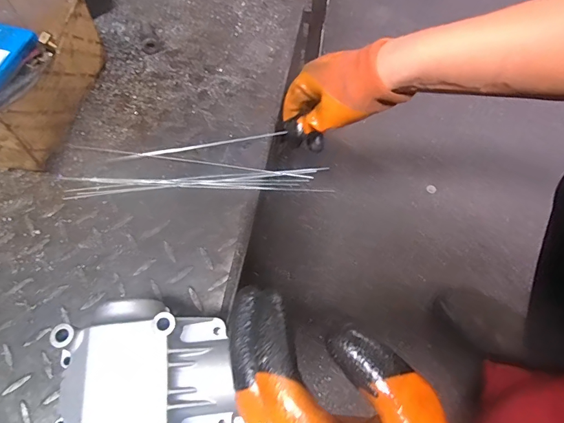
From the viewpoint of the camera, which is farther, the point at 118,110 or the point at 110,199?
the point at 118,110

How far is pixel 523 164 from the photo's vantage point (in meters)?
0.76

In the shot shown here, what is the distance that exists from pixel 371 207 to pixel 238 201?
0.35 m

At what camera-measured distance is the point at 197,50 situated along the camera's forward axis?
551 mm

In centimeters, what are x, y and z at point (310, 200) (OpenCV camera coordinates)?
(5.1, -2.0, 71.7)

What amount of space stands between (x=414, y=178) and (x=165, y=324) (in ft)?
1.93

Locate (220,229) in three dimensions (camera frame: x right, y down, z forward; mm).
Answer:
(-69, 20, 431)

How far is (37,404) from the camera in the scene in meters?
0.35

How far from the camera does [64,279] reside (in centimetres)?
40.3

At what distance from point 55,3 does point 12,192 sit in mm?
235

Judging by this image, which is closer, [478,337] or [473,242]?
[478,337]

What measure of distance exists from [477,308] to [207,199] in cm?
46.5

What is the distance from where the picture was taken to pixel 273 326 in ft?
0.69

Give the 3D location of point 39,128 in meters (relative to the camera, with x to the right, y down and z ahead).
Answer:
(-0.259, -0.089, 0.407)

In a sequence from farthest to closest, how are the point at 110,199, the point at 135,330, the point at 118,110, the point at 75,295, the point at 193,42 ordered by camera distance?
the point at 193,42 > the point at 118,110 > the point at 110,199 > the point at 75,295 > the point at 135,330

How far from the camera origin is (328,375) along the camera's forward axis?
608 millimetres

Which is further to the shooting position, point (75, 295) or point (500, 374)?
point (500, 374)

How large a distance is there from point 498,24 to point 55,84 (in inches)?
16.88

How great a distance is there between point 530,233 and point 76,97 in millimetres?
753

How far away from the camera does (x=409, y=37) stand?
365 mm

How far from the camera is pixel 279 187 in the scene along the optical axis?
0.46 meters

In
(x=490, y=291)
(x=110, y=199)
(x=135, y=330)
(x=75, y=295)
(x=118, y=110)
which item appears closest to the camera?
(x=135, y=330)

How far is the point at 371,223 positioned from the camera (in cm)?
71.6
